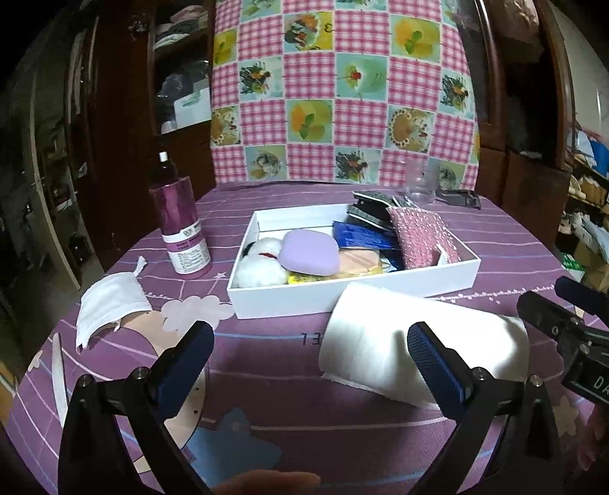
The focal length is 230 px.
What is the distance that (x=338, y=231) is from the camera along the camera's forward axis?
0.32 m

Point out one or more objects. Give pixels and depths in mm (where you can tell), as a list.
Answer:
- white box [285,303]: 213 mm
- white mask [108,304]
- purple bottle [180,228]: 254 mm
- white paper roll [380,338]: 128 mm
- pink sparkly pouch [423,236]: 249 mm
- purple tablecloth [266,380]: 164 mm

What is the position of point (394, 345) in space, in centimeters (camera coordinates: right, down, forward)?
(5.0, 5.3, 12.4)

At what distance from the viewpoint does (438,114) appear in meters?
0.43

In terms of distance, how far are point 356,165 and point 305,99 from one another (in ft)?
0.72

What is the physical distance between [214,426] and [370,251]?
0.23m

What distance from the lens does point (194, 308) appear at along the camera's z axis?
9.40 inches

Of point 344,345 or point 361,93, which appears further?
point 361,93

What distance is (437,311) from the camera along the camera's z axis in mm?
135

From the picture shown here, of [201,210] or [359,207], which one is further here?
[201,210]

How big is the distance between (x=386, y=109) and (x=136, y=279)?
0.62m

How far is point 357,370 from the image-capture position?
0.434ft

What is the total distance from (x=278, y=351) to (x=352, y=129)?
0.53 meters

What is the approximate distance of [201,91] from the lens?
552mm

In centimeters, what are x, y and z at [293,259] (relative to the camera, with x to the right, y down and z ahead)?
(-1.6, 0.4, 23.0)

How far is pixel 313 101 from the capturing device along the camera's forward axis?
48.1cm

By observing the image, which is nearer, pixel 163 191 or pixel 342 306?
pixel 342 306

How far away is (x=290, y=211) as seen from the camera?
1.210 feet
